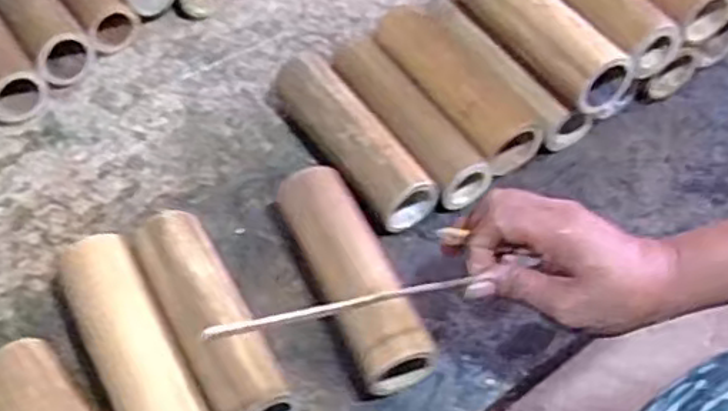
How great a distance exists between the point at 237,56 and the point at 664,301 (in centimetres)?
49.1

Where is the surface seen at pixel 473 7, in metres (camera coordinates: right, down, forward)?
(0.096, -0.174, 0.728)

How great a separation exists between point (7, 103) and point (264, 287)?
0.321 metres

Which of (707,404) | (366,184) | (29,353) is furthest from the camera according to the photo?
(366,184)

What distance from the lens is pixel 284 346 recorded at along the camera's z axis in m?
0.619

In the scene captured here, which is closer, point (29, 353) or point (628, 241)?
point (628, 241)

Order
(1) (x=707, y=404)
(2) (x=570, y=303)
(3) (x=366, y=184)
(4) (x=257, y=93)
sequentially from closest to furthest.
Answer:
(1) (x=707, y=404) → (2) (x=570, y=303) → (3) (x=366, y=184) → (4) (x=257, y=93)

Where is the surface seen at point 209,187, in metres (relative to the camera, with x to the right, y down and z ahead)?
(-0.134, -0.015, 0.713)

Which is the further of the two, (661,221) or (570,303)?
(661,221)

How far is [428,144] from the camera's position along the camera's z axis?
67.0 centimetres

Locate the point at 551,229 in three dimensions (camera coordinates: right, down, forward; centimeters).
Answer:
(11.2, 1.4, 49.2)

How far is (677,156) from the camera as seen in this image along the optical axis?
70.1 centimetres

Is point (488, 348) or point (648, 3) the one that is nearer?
point (488, 348)

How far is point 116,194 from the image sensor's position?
28.17 inches

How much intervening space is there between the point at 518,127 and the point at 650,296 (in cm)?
21.6

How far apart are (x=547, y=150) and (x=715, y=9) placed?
179 millimetres

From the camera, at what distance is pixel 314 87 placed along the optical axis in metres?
0.708

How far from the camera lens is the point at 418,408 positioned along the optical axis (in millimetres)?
586

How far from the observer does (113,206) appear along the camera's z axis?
71.0cm

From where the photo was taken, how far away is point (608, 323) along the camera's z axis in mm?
493

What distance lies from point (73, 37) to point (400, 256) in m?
0.378

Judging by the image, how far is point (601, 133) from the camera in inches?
28.65

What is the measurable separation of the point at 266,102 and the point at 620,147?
0.321 meters
